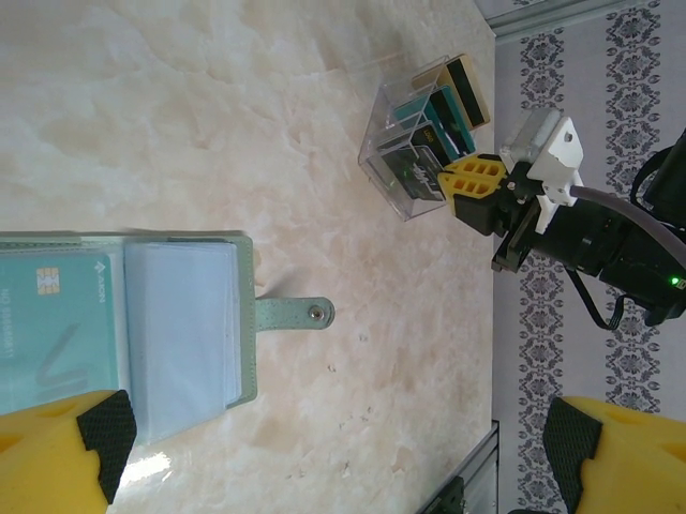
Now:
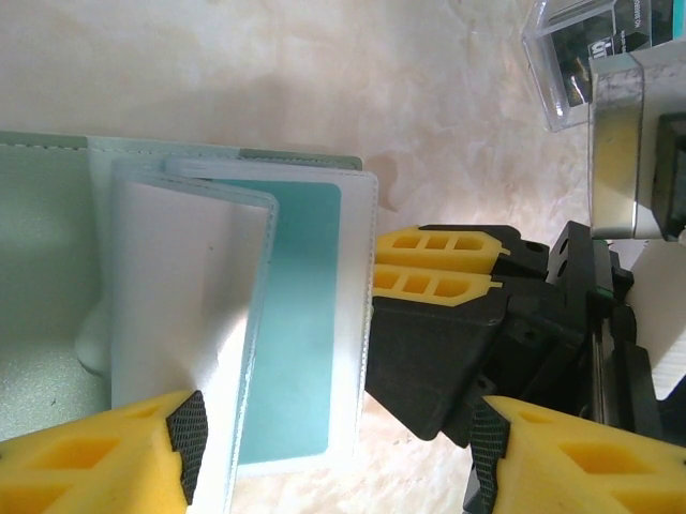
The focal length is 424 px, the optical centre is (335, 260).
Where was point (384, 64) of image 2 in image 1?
[241, 188]
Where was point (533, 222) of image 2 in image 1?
[399, 289]
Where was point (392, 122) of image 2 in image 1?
[252, 224]
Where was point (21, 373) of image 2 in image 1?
out of view
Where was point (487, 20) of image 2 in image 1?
[324, 151]
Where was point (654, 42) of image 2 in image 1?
[453, 156]
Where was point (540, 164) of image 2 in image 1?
[397, 244]
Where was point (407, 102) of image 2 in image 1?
[263, 210]
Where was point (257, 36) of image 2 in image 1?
[144, 182]
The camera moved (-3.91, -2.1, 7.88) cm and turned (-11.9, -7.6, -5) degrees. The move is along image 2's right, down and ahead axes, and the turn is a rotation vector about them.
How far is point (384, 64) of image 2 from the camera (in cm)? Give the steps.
Match in image 1: (241, 188)
Lens distortion: small
Without the rotation = (241, 188) rotated by (11.9, 7.6, 5) degrees = (306, 89)
Parallax in x = 306 − 384 = -78 px
Pixels from centre = 306 − 335 = -29 px
Depth = (focal length × move right − pixels from centre × move ahead) / parallax = (424 × (-3.91) − (-29) × 7.88) / (-78) = (-1657.84 − (-228.52)) / (-78) = -1429.32 / (-78) = 18.3 cm
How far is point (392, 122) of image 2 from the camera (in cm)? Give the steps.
Match in image 1: (252, 224)
Lens distortion: small
Without the rotation = (252, 224) rotated by (11.9, 7.6, 5) degrees = (315, 129)
Parallax in x = 315 − 392 = -77 px
Pixels from centre = 315 − 335 = -20 px
Depth = (focal length × move right − pixels from centre × move ahead) / parallax = (424 × (-3.91) − (-20) × 7.88) / (-77) = (-1657.84 − (-157.6)) / (-77) = -1500.24 / (-77) = 19.5 cm
